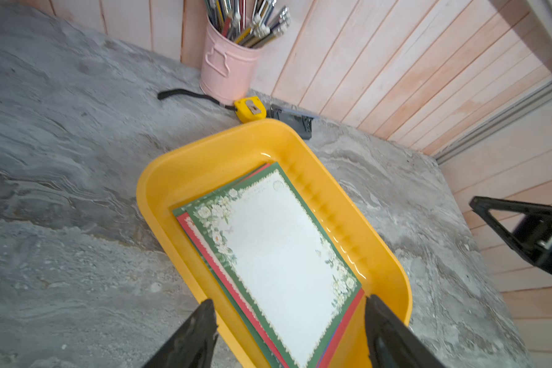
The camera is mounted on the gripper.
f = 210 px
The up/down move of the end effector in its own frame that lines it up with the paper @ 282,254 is 14 cm down.
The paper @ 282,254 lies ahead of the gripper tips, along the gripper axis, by 17 cm.
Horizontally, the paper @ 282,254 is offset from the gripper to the left.
